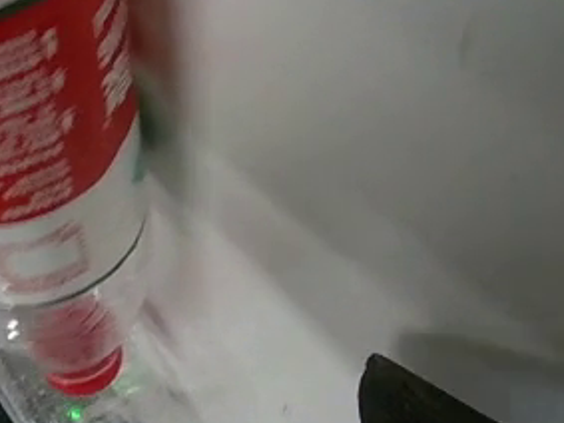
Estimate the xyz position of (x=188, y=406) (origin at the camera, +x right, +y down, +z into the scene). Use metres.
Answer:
(-0.039, 0.082, 0.323)

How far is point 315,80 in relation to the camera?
124 millimetres

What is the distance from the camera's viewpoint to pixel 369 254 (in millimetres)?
139

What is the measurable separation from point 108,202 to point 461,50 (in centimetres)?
9.8

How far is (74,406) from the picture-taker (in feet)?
0.97

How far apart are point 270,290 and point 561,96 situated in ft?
0.34

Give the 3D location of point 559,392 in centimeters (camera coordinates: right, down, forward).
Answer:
(4.0, 2.6, 11.8)

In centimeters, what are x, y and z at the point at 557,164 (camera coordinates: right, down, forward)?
(3.1, -0.5, 9.6)

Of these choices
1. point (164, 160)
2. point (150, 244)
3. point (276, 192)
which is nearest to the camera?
point (276, 192)

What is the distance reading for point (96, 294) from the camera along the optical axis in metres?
0.20

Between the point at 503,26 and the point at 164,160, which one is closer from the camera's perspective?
the point at 503,26

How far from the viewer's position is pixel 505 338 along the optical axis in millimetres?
122

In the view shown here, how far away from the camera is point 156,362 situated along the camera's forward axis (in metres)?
0.33

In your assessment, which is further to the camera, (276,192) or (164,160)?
(164,160)

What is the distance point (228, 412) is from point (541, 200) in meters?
0.20

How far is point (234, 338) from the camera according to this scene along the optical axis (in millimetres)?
224

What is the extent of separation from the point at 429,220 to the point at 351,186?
17 millimetres

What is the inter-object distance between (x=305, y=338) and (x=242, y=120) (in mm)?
58

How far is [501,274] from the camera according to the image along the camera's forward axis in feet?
0.38

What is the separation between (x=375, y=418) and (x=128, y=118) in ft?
0.26

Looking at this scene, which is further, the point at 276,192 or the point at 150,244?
the point at 150,244

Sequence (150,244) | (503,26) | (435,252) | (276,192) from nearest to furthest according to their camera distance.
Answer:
(503,26)
(435,252)
(276,192)
(150,244)

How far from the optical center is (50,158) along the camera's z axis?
0.15m
